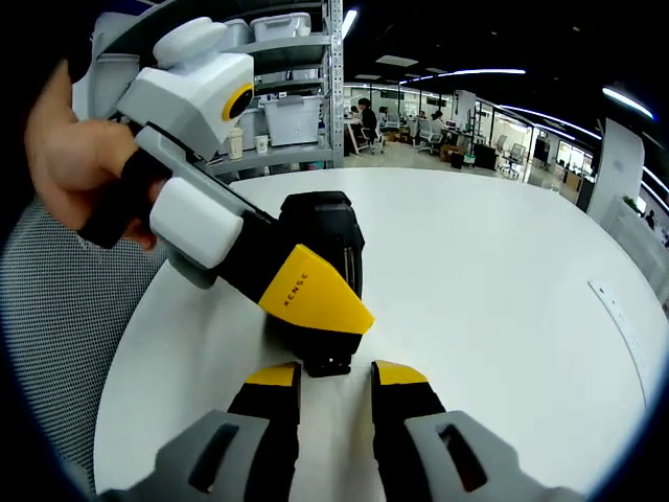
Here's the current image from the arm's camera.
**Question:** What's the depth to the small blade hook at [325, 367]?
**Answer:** Estimated at 0.116 metres.

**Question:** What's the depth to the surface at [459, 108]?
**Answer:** Estimated at 4.088 metres.

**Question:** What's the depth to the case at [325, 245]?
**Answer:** Estimated at 0.100 metres.

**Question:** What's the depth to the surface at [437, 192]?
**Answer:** Estimated at 0.361 metres.

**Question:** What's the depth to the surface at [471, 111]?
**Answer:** Estimated at 3.686 metres.

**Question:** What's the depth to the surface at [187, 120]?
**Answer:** Estimated at 0.068 metres.

